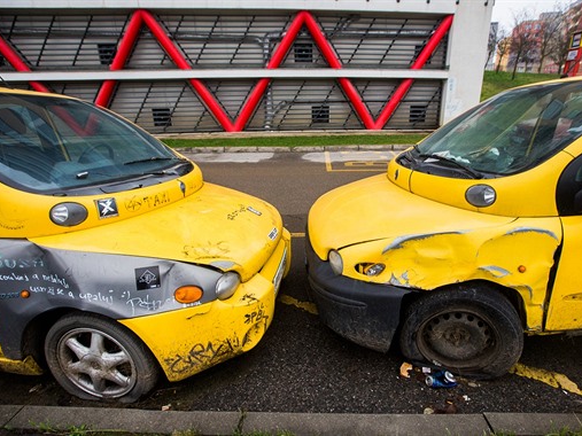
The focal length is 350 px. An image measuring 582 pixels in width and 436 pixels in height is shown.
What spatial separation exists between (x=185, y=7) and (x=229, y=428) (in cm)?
1500

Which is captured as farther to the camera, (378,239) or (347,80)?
(347,80)

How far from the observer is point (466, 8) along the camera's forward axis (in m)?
13.6

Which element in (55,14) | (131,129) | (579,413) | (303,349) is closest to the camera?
(579,413)

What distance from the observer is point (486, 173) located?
213 cm

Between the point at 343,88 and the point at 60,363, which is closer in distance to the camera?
the point at 60,363

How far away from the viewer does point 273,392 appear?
2.17 m

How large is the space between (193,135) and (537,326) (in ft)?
48.5

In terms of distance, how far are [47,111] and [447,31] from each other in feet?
51.7

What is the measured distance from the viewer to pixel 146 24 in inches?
550

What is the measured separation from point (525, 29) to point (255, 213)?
4733cm

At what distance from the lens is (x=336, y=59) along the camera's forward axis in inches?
559

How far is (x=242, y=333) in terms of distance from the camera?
2052 mm

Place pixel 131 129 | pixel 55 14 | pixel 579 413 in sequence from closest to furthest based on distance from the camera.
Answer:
pixel 579 413 < pixel 131 129 < pixel 55 14

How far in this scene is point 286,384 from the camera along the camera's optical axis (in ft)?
7.28

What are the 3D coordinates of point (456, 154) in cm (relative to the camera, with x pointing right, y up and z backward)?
(125, 48, -256)

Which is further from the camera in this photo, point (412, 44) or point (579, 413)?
point (412, 44)

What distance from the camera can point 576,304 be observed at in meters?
1.92

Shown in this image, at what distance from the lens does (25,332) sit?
2068 mm

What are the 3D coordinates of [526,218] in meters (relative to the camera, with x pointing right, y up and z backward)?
(1.35, 0.00, -1.90)

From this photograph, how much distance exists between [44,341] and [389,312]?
2.04 meters

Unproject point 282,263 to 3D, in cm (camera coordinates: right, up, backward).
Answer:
(-5, -35, -268)

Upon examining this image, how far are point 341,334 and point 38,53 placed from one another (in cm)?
1784
